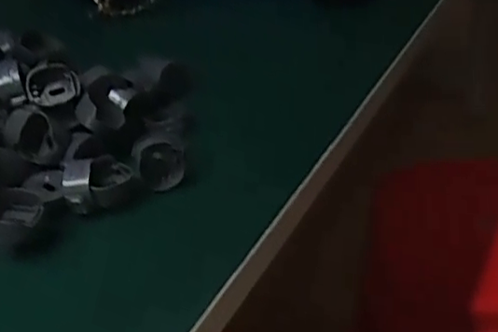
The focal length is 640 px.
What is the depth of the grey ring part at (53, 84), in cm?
37.1
